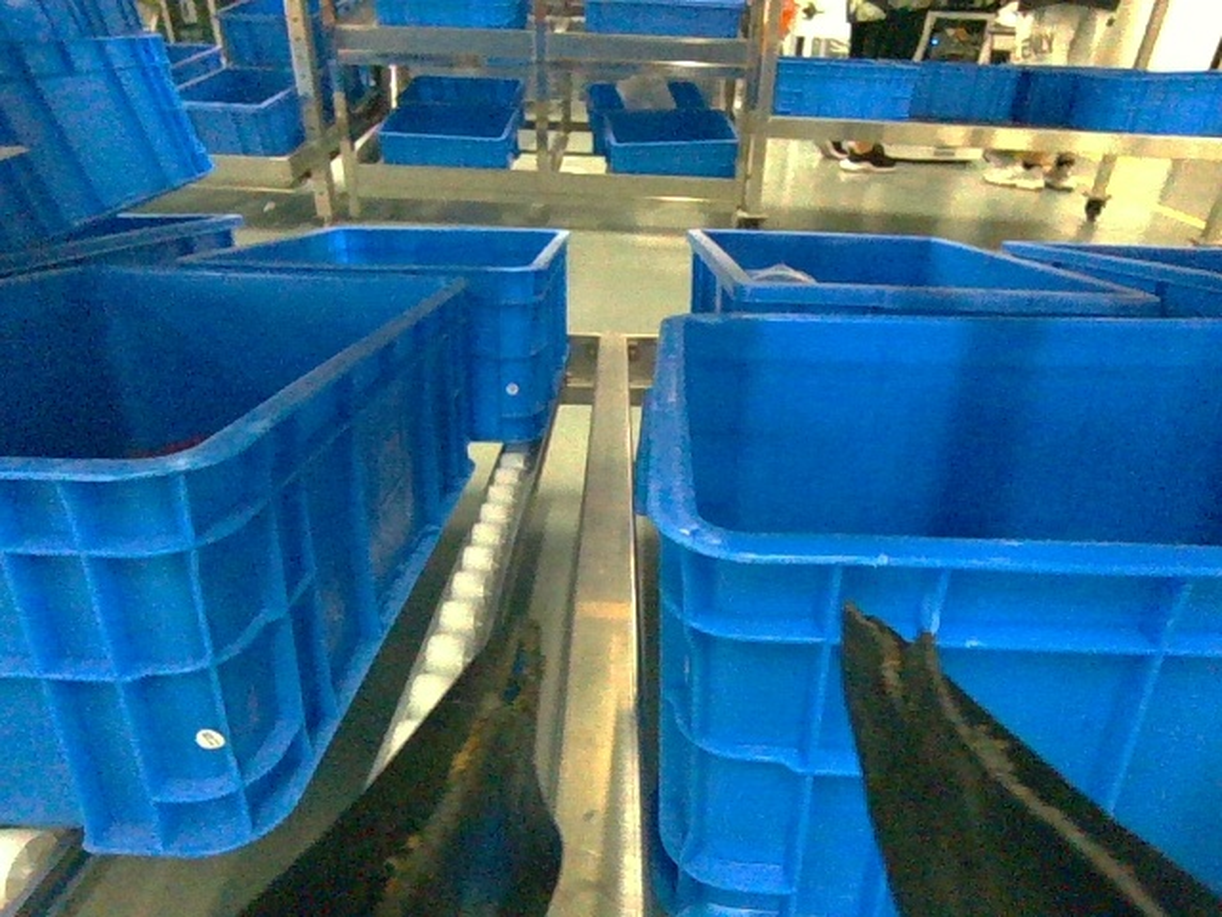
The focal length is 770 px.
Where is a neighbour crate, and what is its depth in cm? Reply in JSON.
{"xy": [79, 172], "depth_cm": 77.2}
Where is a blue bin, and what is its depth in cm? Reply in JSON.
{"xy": [235, 472], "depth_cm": 26.5}
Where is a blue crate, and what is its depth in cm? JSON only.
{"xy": [506, 402], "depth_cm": 70.4}
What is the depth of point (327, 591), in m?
0.362
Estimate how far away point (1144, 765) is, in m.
0.234
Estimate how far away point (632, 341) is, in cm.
109.5
